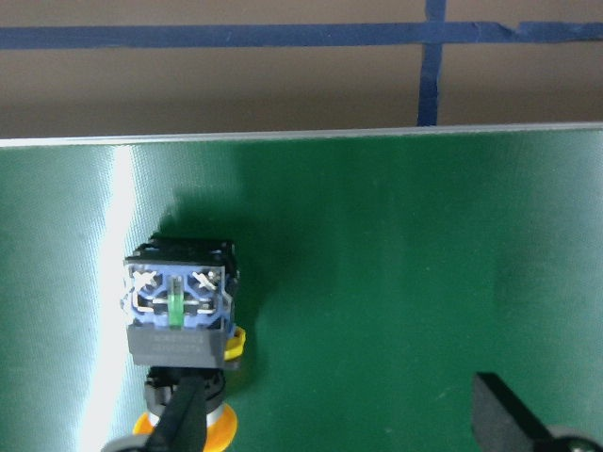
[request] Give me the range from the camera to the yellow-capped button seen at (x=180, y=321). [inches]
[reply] ~6.1 in.
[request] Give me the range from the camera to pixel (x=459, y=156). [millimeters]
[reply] ~161 mm.
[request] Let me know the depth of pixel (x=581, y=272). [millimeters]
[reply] ~174 mm.
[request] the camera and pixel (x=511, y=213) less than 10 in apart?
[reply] Yes.
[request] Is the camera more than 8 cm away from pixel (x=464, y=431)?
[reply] Yes.
